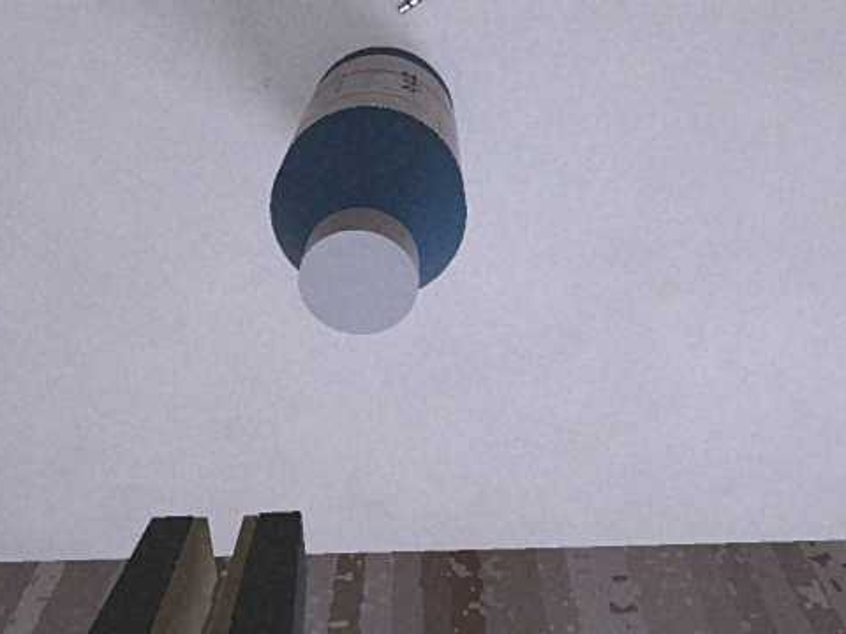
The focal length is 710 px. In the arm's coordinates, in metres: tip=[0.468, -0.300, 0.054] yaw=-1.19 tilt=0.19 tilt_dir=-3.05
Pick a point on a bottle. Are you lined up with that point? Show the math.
Bottle: pixel (371, 191)
Going straight down, the gripper lands at: (305, 278)
Error right in the picture ≈ 0.016 m
Error up in the picture ≈ 0.015 m
Picture right, in the arm's axes = (cos(yaw), sin(yaw)) = (cos(-1.19), sin(-1.19)) = (0.372, -0.928)
Picture up, in the arm's axes = (-sin(yaw), cos(yaw)) = (0.928, 0.372)
Move = error right * picture right + error up * picture up = 0.016 * (0.372, -0.928) + 0.015 * (0.928, 0.372) = (0.020, -0.009) m
Goal = tip + move = (0.468, -0.300) + (0.020, -0.009) = (0.488, -0.309) m
Length of the move = sqrt(0.020^2 + (-0.009)^2) = 0.022 m
Lined up (within 0.02 m)? 0.022 >= 0.02, so no
